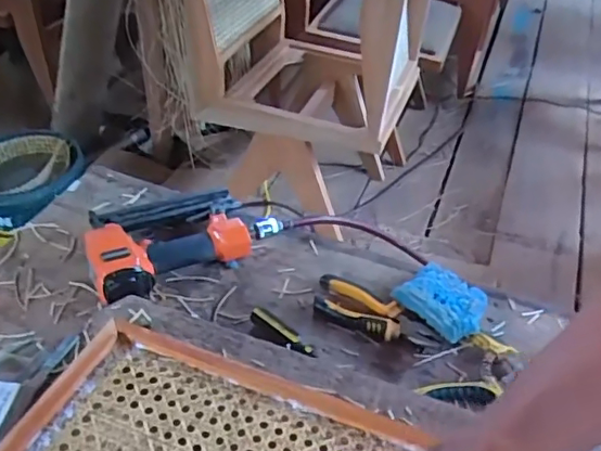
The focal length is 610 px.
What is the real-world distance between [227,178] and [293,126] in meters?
0.565

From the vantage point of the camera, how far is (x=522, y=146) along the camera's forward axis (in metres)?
2.592

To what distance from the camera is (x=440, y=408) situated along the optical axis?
0.563 metres

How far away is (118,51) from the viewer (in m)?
1.972

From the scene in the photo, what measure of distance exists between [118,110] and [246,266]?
1559 millimetres

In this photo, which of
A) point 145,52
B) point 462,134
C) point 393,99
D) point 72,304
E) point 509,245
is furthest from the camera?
point 462,134

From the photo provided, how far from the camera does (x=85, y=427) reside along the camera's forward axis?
0.488 m

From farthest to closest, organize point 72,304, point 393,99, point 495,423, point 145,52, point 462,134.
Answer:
1. point 462,134
2. point 393,99
3. point 145,52
4. point 72,304
5. point 495,423

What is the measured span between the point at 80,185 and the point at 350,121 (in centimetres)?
136.3

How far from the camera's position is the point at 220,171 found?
209.4 centimetres

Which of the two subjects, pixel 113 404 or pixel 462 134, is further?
pixel 462 134

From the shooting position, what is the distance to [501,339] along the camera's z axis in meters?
0.724

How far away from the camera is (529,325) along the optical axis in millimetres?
756

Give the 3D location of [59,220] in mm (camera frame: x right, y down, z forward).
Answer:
(-324, -7, 814)

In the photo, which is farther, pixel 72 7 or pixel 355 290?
pixel 72 7

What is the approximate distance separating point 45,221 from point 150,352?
35.0 cm

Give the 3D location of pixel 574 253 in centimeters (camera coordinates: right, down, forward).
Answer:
(91.0, 9.2, 201.8)

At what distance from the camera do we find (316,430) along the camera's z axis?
1.692 feet

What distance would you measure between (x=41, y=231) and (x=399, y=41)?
1.426 m

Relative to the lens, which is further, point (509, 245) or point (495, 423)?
point (509, 245)

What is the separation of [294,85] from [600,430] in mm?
1840

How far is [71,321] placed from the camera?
0.703 metres

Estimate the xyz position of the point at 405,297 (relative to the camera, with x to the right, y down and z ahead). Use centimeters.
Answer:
(12.7, 8.7, 73.4)
